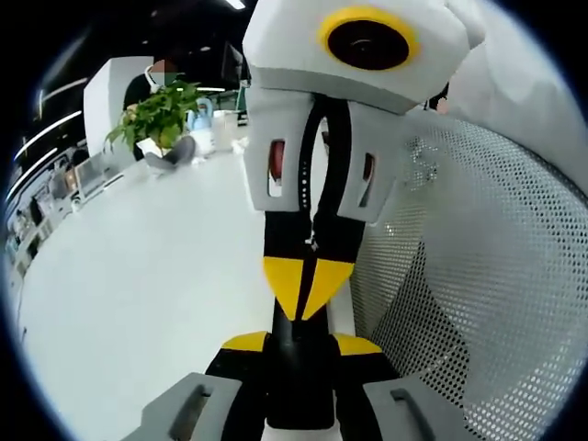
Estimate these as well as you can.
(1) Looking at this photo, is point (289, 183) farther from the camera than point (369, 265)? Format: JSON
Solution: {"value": false}
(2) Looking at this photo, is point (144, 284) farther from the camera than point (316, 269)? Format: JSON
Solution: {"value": true}
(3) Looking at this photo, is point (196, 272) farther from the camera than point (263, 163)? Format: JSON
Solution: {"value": true}
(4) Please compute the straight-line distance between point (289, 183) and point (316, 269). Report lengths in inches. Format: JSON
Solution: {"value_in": 1.7}
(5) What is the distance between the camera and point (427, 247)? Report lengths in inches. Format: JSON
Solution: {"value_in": 5.8}
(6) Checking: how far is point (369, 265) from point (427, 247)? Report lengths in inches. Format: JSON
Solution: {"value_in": 2.6}
